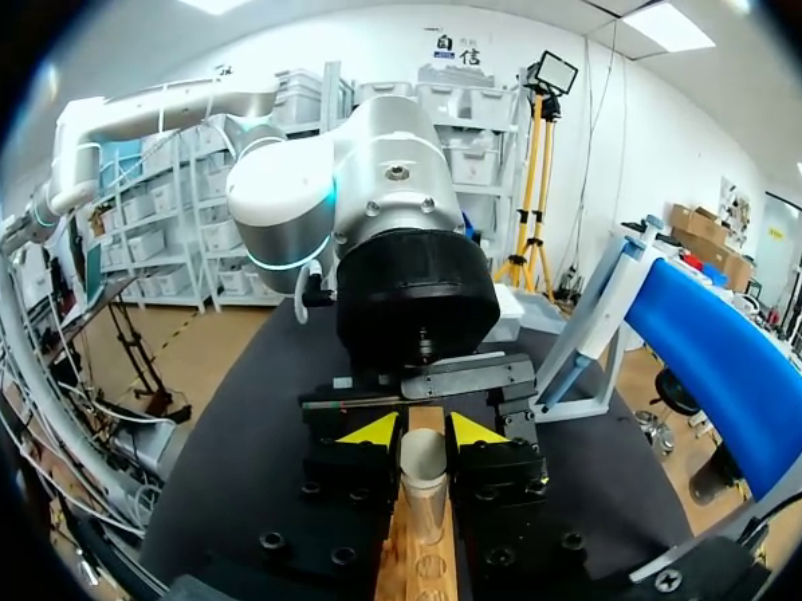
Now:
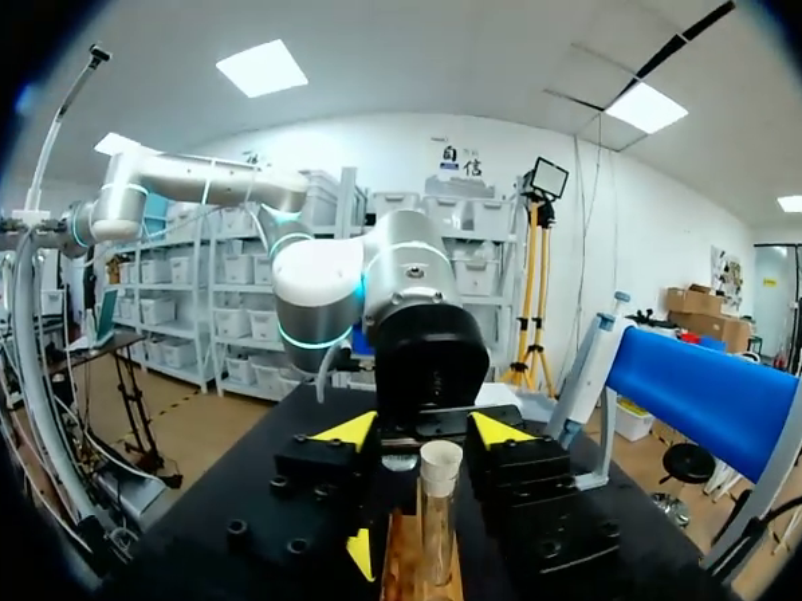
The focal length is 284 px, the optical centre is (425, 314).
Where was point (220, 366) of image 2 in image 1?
[215, 282]
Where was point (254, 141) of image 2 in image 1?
[225, 54]
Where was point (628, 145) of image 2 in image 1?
[644, 56]
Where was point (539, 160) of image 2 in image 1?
[546, 53]
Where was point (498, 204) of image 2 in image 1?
[498, 94]
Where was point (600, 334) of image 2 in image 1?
[625, 262]
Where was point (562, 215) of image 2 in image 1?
[568, 110]
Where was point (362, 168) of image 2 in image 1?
[347, 61]
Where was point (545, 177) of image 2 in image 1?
[551, 71]
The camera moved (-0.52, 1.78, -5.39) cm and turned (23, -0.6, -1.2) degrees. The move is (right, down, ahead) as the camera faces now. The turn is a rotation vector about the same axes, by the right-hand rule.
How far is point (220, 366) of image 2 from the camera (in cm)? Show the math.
Match in image 1: (215, 282)
Lens distortion: too large to triangulate
Estimated depth ~ 202.0 cm
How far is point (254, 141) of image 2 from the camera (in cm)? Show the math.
Match in image 1: (225, 54)
Lens distortion: too large to triangulate
Estimated depth ~ 216.8 cm
